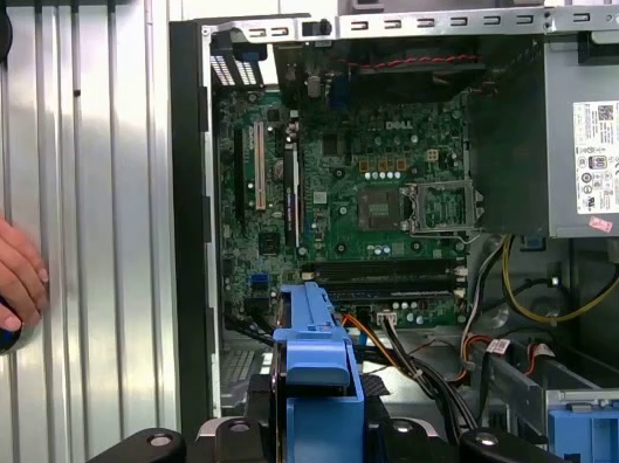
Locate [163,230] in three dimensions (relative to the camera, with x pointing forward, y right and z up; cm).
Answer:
(48.8, -15.6, 0.1)

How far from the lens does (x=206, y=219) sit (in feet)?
1.04

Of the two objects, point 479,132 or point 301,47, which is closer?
point 301,47

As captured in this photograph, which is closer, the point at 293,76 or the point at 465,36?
the point at 465,36

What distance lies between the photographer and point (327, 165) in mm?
471

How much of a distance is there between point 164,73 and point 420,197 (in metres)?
0.30

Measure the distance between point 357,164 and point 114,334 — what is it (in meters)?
0.32

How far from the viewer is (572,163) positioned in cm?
33.0

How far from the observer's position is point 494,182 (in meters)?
0.42

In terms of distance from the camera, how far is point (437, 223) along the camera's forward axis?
47.0 cm

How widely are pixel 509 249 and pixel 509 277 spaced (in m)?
0.04

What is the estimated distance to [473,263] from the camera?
1.585 feet

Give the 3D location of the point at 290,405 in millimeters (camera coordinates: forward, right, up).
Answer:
(130, -5, -48)

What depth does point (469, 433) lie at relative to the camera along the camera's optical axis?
0.12 m

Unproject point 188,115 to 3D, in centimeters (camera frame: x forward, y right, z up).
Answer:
(30.9, -8.2, 7.9)

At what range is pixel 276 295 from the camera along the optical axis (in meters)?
0.47

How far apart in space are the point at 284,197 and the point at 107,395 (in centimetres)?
29.2

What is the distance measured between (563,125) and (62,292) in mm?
496

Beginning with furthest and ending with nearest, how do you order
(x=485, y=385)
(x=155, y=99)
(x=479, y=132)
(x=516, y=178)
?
(x=155, y=99), (x=479, y=132), (x=485, y=385), (x=516, y=178)

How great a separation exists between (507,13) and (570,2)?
237mm

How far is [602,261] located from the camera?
437 mm

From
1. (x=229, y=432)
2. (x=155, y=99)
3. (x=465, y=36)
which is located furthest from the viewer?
(x=155, y=99)
